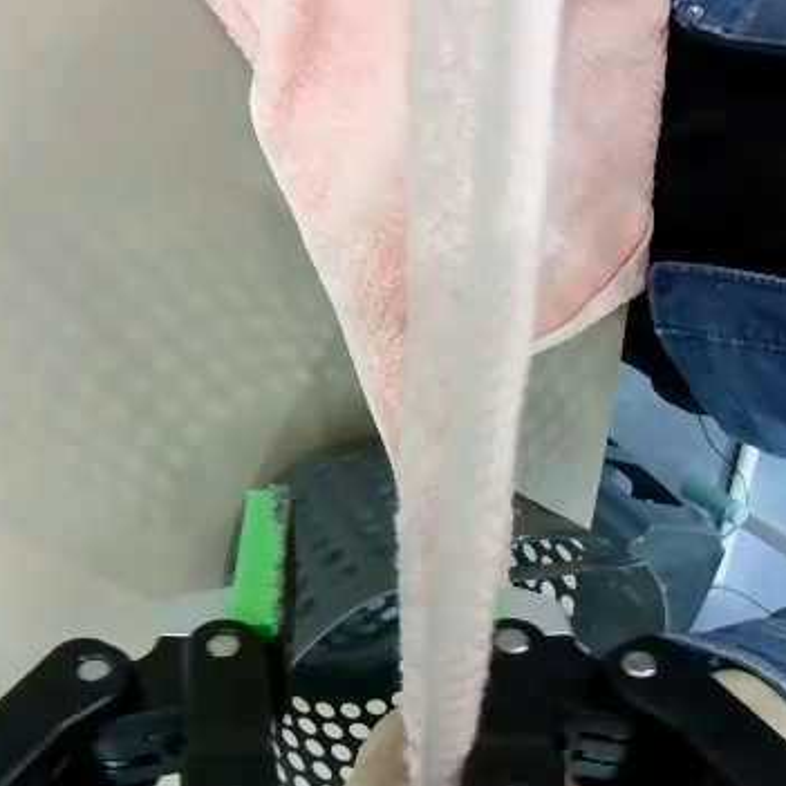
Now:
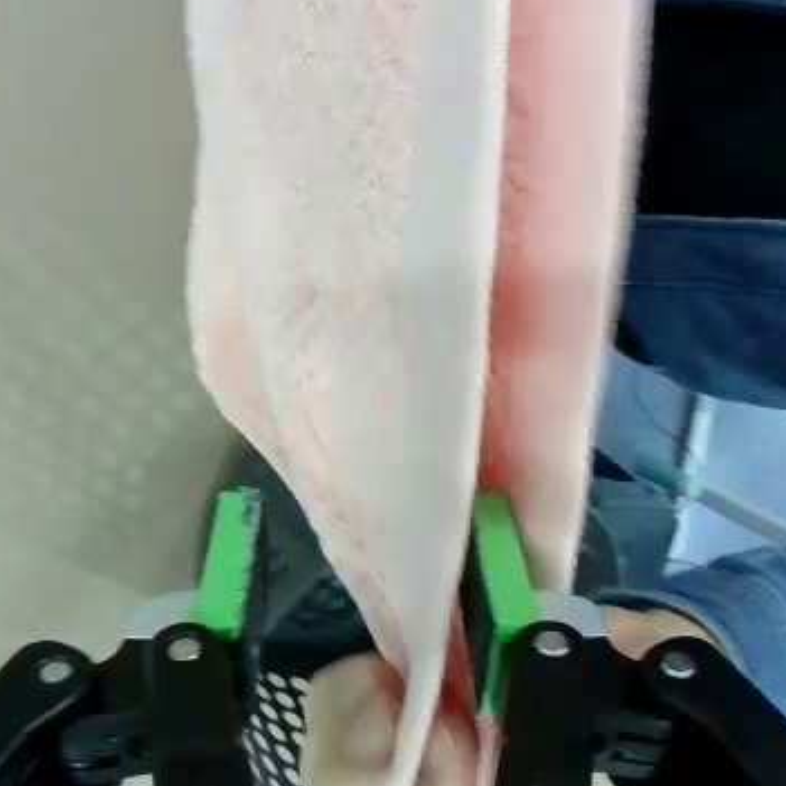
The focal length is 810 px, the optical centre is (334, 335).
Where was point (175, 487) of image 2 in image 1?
[204, 499]
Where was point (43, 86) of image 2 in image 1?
[83, 75]
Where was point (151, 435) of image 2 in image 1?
[181, 444]
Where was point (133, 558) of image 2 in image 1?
[155, 569]
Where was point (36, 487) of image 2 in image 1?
[59, 491]
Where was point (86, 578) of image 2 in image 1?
[105, 587]
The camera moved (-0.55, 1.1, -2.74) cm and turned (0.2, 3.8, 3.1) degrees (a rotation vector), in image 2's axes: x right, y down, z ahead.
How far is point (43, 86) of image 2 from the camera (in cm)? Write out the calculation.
Match in image 1: (83, 75)
Lens distortion: too large to triangulate
Estimated depth ≈ 45.0 cm
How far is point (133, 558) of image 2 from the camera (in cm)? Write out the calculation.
Match in image 1: (155, 569)
Lens distortion: too large to triangulate
Estimated depth ≈ 53.7 cm
